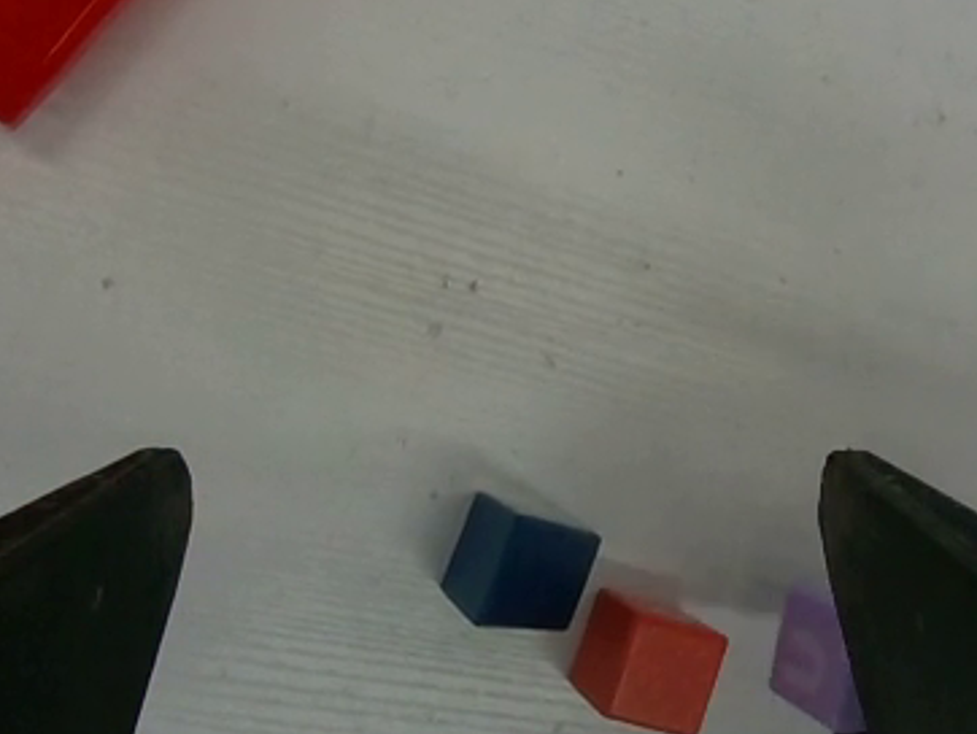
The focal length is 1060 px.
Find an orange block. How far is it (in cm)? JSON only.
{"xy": [646, 667], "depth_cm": 28.0}
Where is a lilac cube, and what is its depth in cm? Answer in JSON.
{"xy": [813, 673], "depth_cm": 30.9}
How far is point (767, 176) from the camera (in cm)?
32.1
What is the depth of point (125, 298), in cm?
26.5
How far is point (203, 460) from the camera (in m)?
0.272
